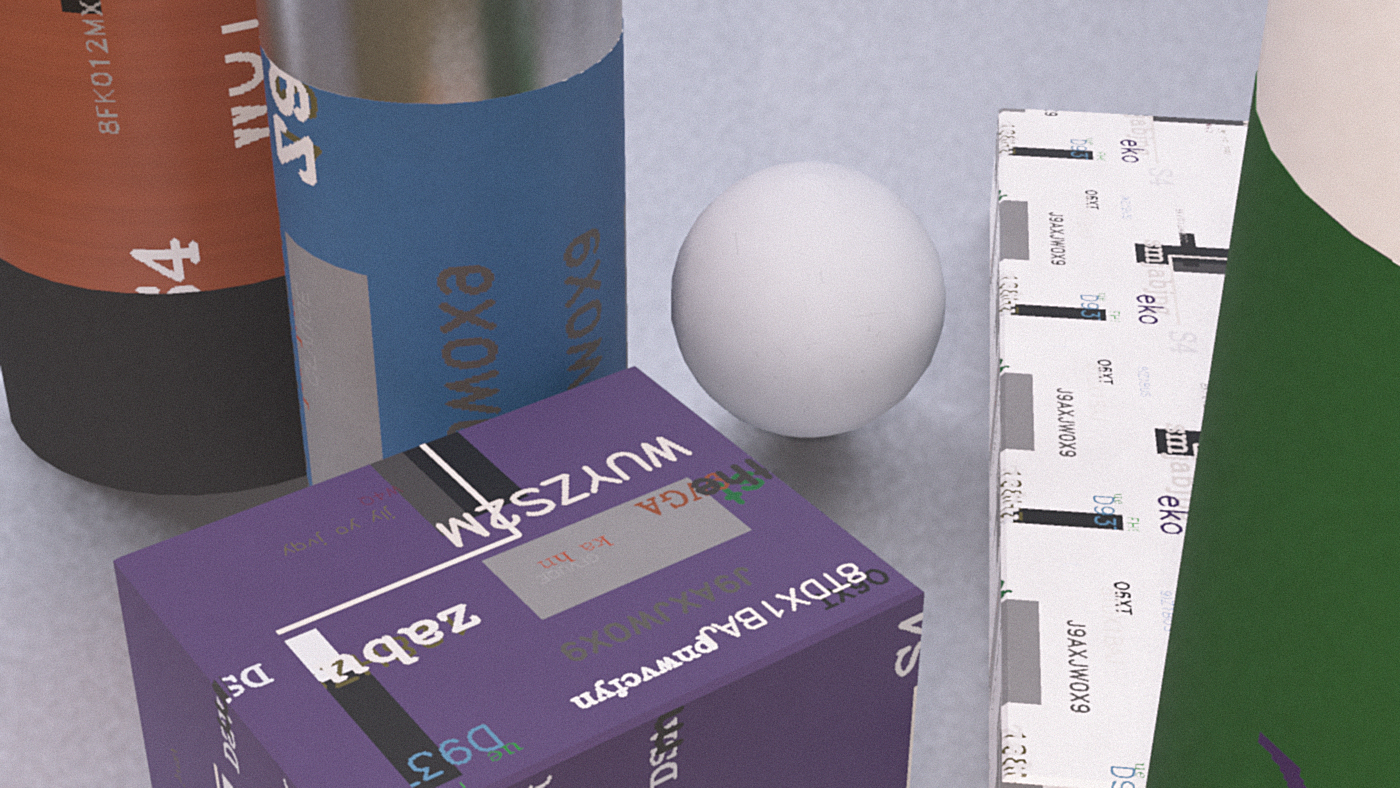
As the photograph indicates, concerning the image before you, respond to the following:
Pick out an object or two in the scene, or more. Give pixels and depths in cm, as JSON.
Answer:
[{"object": "ball", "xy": [808, 299], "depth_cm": 36.8}]

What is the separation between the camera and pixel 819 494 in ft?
1.261

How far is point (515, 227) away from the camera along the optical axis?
31.0cm

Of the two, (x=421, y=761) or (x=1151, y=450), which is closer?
(x=421, y=761)

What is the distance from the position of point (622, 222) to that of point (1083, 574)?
8.5cm

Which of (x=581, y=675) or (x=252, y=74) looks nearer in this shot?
(x=581, y=675)

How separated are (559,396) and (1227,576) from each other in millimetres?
158

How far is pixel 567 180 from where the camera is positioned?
0.312m

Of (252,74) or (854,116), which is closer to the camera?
(252,74)

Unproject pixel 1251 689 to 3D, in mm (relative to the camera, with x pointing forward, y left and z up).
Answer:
(177, -44, -23)

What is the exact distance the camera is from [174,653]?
0.923 feet

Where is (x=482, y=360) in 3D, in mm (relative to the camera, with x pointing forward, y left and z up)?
(320, 31, 5)

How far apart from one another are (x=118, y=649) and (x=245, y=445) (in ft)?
0.150

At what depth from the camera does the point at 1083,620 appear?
31.7 cm

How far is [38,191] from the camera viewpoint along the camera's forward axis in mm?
355

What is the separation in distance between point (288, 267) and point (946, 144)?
0.206 meters

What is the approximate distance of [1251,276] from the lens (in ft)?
0.555

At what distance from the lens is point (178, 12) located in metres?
0.336
